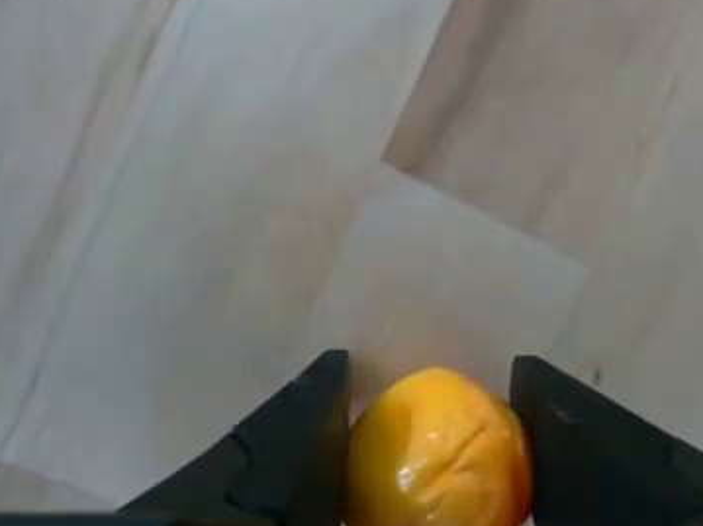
- For this photo, is the spot at (433, 476) or the spot at (682, 292) closer to the camera?
- The spot at (433, 476) is in front.
- 20 centimeters: is the spot at (128, 55) farther than that from the camera?
- no
- Let me know the depth of the spot at (363, 131). [centimeters]
- 9.8 centimeters.
- Along the viewing direction, how far away is the spot at (208, 24)? [centimeters]
- 9.2 centimeters.
